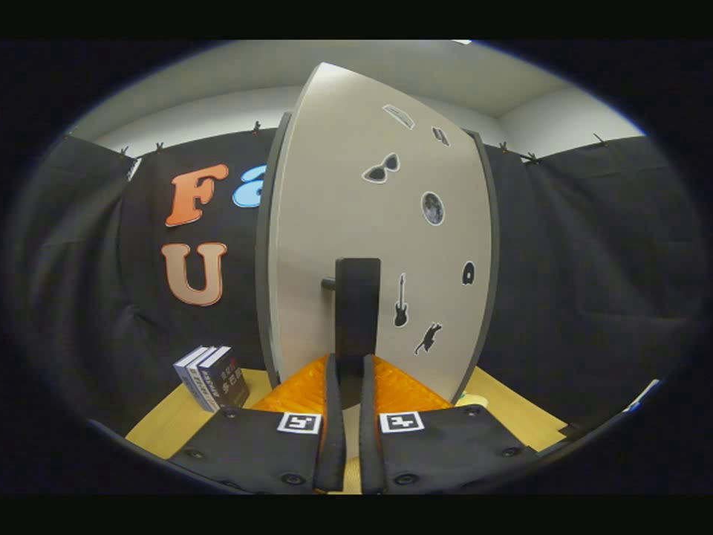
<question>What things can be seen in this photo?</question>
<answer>A panel with stickers, books, wall letters, black curtains, gripper</answer>
<question>what's the real distance the cabinet door at pixel 318,245 to pixel 339,245
I need it in millimetres.</question>
<answer>My estimate is 14 mm.</answer>
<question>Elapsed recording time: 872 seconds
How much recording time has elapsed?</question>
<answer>872 seconds</answer>
<question>Let me know the depth of the cabinet door at pixel 318,245. I need it in millimetres.</question>
<answer>145 mm from the camera.</answer>
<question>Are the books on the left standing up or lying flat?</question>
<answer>Standing up</answer>
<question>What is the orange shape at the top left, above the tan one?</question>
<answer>The letter F</answer>
